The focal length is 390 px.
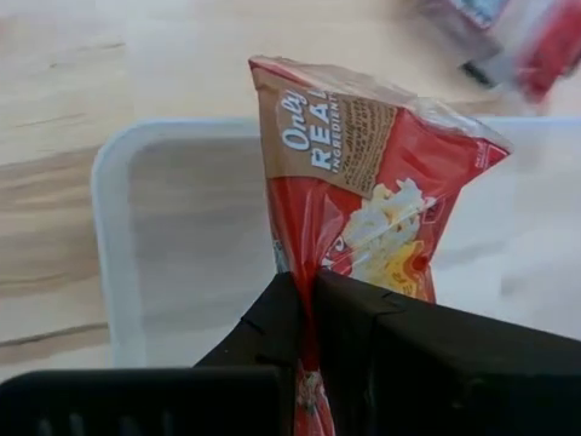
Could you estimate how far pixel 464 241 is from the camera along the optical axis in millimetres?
260

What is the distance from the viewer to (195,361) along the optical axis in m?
0.211

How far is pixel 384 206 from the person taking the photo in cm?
12.3

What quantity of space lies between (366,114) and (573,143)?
0.730 feet

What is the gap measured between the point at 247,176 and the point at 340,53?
7.5 centimetres

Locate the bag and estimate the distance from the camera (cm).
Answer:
[366, 182], 11.9 cm

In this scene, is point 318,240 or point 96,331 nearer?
point 318,240

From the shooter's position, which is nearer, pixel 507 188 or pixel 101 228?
pixel 101 228

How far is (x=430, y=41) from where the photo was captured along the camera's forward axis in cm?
21.0

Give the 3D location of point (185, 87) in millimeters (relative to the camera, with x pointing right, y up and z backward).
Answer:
(-47, 57, -171)

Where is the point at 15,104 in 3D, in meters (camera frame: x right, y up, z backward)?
(-0.109, 0.045, -0.148)

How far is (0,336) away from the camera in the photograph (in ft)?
0.553

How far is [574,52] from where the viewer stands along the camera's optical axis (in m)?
0.250

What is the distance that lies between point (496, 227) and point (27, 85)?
0.274 m

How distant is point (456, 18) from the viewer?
213mm

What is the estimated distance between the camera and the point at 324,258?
4.34 inches

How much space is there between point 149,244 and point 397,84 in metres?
0.151

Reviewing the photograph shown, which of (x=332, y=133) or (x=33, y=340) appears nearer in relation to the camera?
(x=332, y=133)
